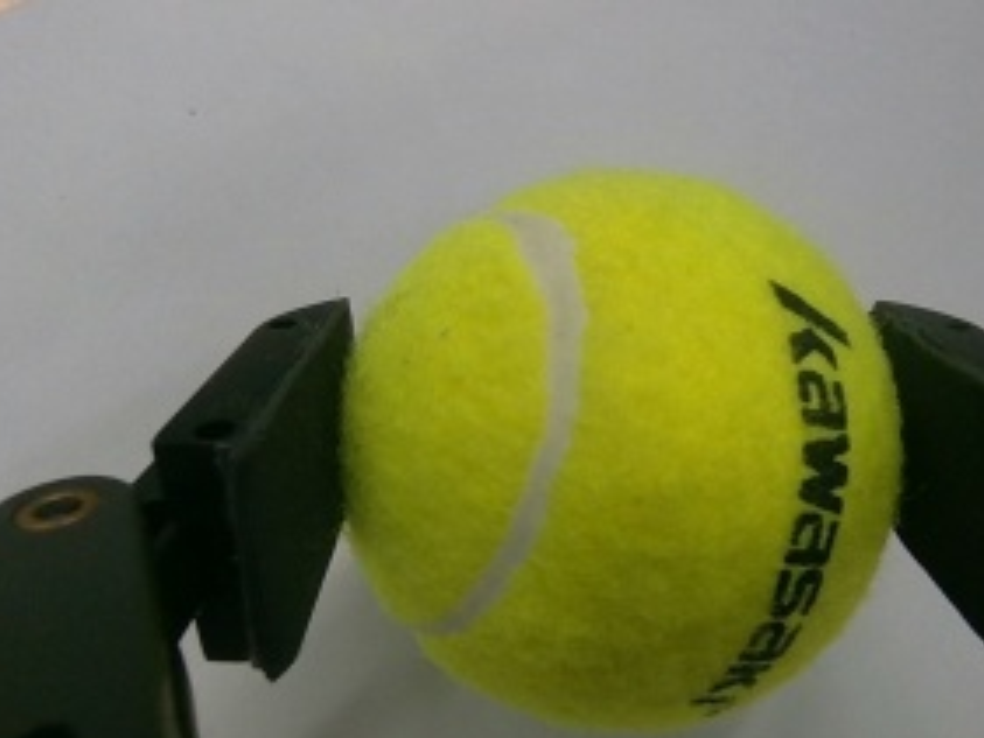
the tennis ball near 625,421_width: 6.6 centimetres
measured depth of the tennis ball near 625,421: 7.6 centimetres
